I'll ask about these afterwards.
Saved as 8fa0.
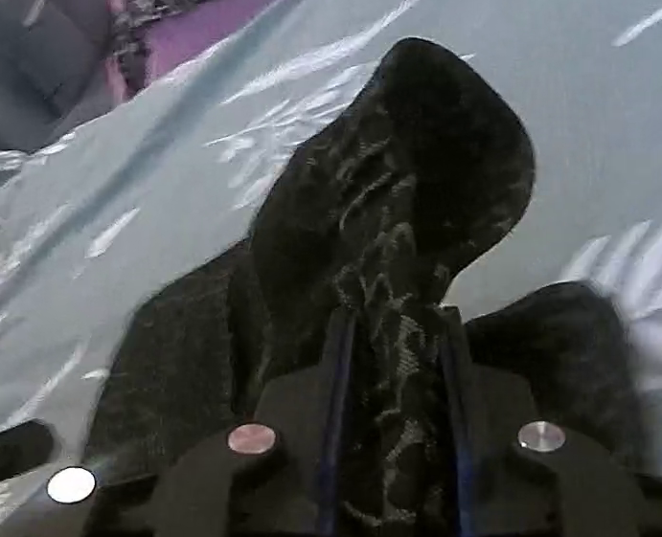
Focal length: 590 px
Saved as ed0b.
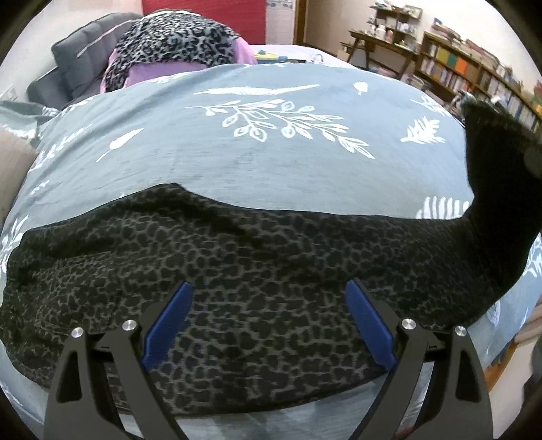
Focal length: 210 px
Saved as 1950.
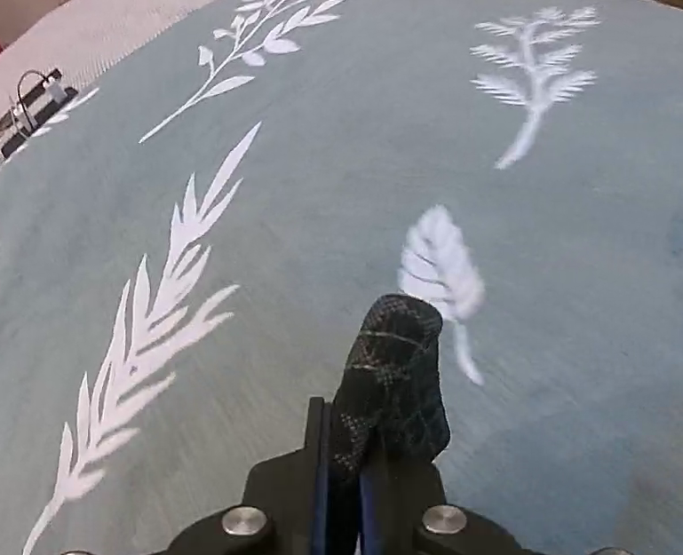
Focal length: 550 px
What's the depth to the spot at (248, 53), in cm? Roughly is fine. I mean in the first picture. 70 centimeters
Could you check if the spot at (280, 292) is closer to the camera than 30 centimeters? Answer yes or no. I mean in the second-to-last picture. yes
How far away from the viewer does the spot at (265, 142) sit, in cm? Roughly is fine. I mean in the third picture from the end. 56 centimeters
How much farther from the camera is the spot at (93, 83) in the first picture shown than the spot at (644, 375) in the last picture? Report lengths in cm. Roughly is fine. 128 centimeters
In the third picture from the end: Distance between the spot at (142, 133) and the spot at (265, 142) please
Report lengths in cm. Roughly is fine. 26 centimeters
